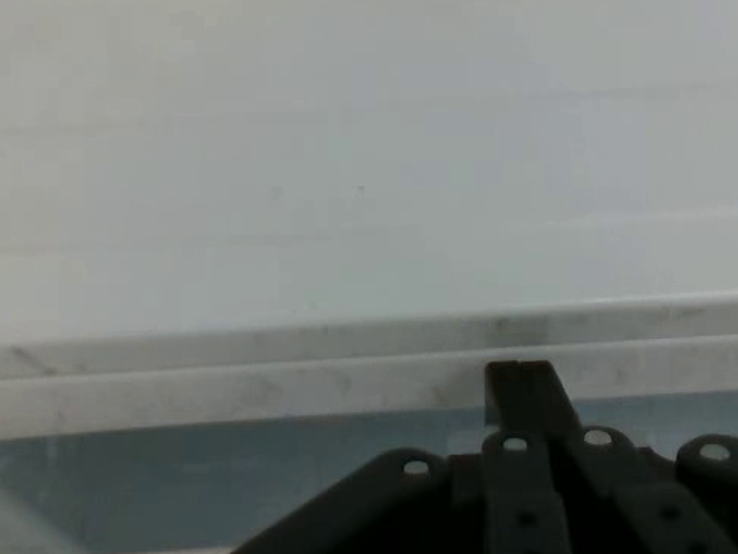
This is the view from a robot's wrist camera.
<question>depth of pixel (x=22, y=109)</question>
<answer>21.5 cm.</answer>
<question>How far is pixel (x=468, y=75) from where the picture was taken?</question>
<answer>21.1 cm.</answer>
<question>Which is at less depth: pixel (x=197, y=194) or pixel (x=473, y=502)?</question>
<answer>Pixel (x=473, y=502).</answer>
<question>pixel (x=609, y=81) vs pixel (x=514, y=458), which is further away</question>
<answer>Pixel (x=609, y=81).</answer>
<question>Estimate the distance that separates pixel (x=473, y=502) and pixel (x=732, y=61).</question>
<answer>12.4 cm.</answer>
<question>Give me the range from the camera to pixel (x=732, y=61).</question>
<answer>20.7 cm.</answer>
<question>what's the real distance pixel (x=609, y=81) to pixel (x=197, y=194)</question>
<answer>9.4 cm.</answer>
